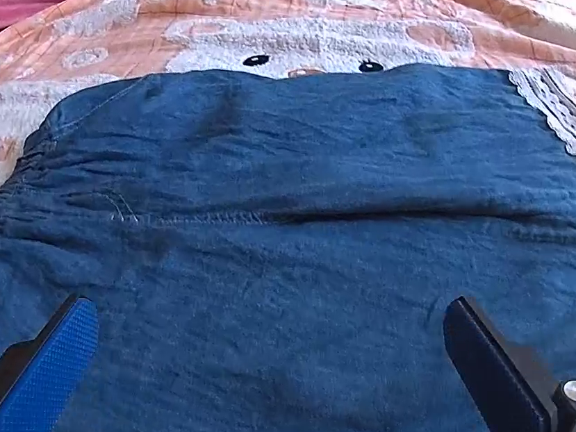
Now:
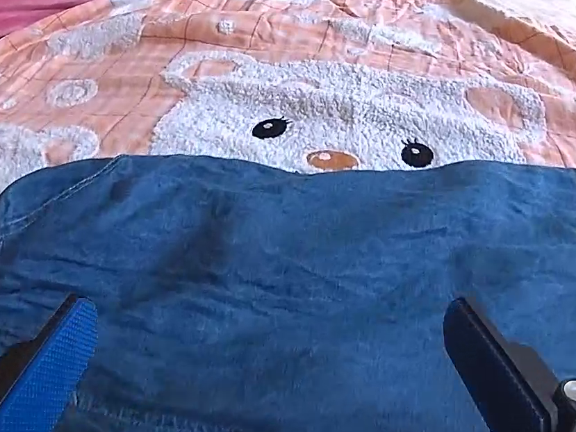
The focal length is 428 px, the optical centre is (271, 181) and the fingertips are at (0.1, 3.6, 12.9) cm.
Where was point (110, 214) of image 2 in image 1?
[149, 105]
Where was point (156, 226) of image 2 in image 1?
[186, 108]
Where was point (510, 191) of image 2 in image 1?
[443, 79]
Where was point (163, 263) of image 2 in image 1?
[193, 132]
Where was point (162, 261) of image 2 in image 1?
[192, 130]
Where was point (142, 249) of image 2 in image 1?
[176, 124]
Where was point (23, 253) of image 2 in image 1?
[74, 150]
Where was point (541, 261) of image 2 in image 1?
[472, 117]
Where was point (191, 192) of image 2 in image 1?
[208, 88]
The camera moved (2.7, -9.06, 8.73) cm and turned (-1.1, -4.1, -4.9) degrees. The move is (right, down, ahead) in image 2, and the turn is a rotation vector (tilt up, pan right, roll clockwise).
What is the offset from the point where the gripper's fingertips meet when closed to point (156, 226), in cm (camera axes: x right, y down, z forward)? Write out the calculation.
Same point in image 1: (186, 108)
Lens distortion: small
Without the rotation = (186, 108) rotated by (1.1, 4.1, 4.9) degrees = (224, 95)
Parallax in y = 95 − 226 = -131 px
Pixels from centre = 95 − 181 = -86 px
Depth = (focal length × move down − pixels from centre × move ahead) / parallax = (428 × (-9.06) − (-86) × 8.73) / (-131) = (-3877.68 − (-750.78)) / (-131) = -3126.9 / (-131) = 23.9 cm
Right of the camera ≈ -6.6 cm
Down from the camera ≈ 2.6 cm
Offset = (right, down, depth) − fingertips = (-6.6, 2.6, 23.9) − (0.1, 3.6, 12.9) = (-6.7, -1.0, 11.0) cm
Between the fingers? no
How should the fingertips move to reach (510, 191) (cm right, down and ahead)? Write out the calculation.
Same point in image 1: (443, 79)
Lens distortion: too large to triangulate
Estimated depth ≈ 25.6 cm
Right of the camera ≈ 16.1 cm
Down from the camera ≈ 0.7 cm
Offset = (right, down, depth) − fingertips = (16.1, 0.7, 25.6) − (0.1, 3.6, 12.9) = (16.0, -2.9, 12.7) cm
Between the fingers? no
